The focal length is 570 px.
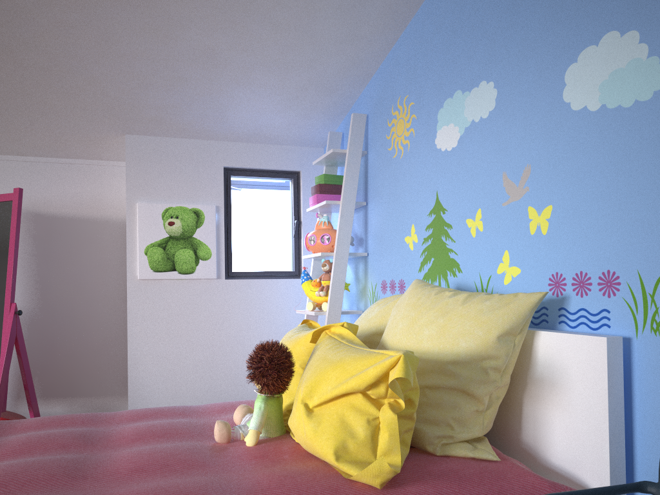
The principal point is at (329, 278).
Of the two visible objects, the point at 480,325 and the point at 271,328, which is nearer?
the point at 480,325

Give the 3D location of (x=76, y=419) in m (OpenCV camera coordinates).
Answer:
(-0.94, 0.52, 2.11)

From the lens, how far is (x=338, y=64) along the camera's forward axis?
282cm

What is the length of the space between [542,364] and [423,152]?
115cm

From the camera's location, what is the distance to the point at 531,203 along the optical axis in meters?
1.80

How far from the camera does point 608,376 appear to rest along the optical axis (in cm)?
142

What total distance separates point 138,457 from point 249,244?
82.9 inches

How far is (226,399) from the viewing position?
3452 millimetres

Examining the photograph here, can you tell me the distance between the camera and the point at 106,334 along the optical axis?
3575mm

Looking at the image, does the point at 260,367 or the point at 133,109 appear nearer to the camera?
the point at 260,367

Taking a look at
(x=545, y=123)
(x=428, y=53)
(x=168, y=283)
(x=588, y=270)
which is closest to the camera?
(x=588, y=270)

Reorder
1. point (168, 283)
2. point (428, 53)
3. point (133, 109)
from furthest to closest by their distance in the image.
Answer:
point (168, 283), point (133, 109), point (428, 53)

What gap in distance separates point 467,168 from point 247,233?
1774mm

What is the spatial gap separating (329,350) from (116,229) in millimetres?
2347

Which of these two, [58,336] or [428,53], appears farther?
[58,336]

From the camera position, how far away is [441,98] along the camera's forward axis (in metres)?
2.31

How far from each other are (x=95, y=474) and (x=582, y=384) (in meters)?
1.30

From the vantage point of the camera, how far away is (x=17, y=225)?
9.62 ft

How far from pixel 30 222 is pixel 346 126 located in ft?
6.51

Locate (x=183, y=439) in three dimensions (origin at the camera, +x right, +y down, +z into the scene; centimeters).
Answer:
(-47, 51, 182)

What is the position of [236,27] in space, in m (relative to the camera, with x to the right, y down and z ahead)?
(-0.41, -1.10, 2.48)

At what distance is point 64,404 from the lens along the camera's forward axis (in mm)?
3487

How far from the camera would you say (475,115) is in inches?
82.0
